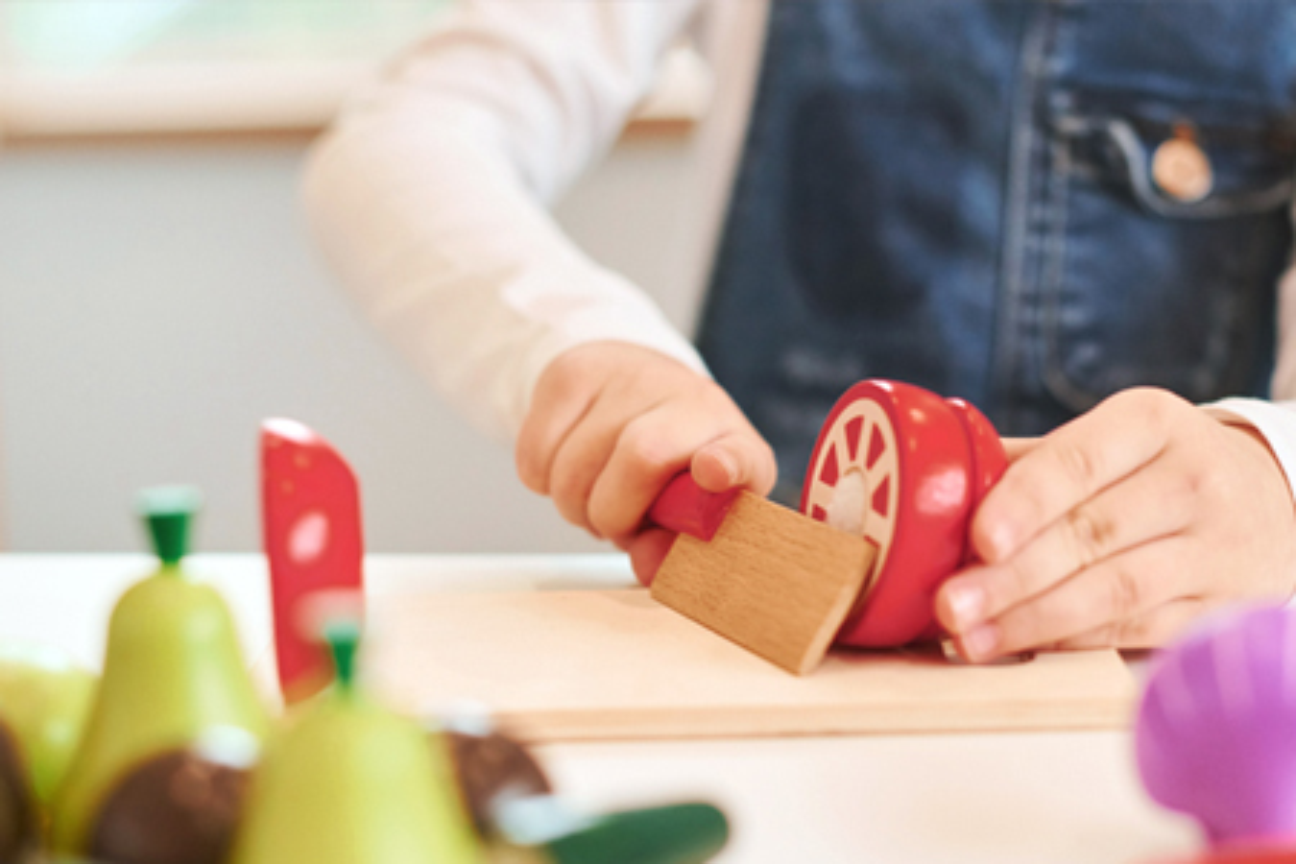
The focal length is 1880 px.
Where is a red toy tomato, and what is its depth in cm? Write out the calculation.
Location: (900, 496)
Edge pixels: (891, 643), (908, 384)
Span in the image = √((908 − 891)² + (643 − 384)²) = 260 px
Real span ≈ 6.2 cm
Distance = focal length × real span ÷ span in the image = 1880 × 6.2 ÷ 260 = 44.8 cm
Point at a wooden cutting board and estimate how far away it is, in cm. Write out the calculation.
Location: (701, 675)
Edge pixels: (372, 646), (1127, 709)
Span in the image = √((1127 − 372)² + (709 − 646)²) = 758 px
Real span ≈ 18.2 cm
Distance = focal length × real span ÷ span in the image = 1880 × 18.2 ÷ 758 = 45.1 cm
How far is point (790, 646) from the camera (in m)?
0.454
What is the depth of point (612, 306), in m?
0.628
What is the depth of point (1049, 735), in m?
0.428
